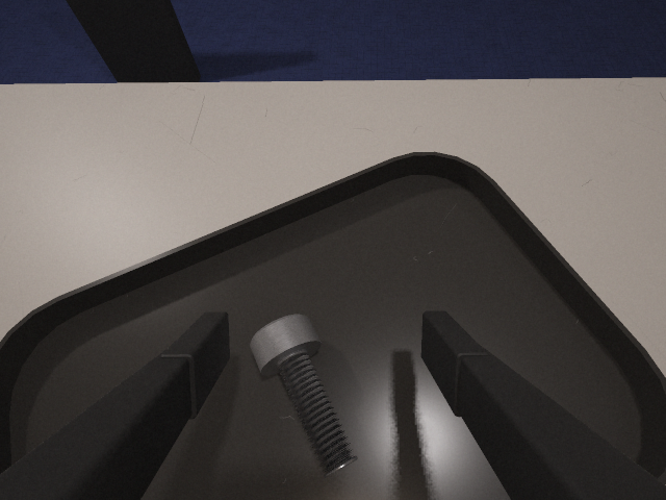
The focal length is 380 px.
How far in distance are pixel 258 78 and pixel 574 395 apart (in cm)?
135.8

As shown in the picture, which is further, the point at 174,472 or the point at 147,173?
the point at 147,173

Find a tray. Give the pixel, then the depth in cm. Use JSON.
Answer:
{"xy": [366, 329], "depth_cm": 19.7}

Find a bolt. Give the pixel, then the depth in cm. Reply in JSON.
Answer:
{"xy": [303, 384], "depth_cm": 16.5}

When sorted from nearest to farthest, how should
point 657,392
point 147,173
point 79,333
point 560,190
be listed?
point 657,392
point 79,333
point 560,190
point 147,173

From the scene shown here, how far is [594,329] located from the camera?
188mm

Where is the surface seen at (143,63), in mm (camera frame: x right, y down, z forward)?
(-623, -613, 1258)

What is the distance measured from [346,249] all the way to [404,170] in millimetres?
64

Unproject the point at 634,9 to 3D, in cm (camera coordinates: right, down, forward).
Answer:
(108.5, -86.4, 138.0)

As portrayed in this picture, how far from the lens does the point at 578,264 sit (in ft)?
0.700

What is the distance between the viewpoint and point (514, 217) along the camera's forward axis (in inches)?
8.23

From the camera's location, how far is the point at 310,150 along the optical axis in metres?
0.265

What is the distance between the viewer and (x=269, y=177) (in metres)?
0.256

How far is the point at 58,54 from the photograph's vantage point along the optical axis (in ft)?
4.729

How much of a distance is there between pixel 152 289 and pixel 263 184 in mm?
93

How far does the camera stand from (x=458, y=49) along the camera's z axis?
1.327 meters

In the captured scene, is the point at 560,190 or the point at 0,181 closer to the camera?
the point at 560,190

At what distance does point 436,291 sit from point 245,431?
118mm

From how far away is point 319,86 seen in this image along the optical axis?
29.6cm
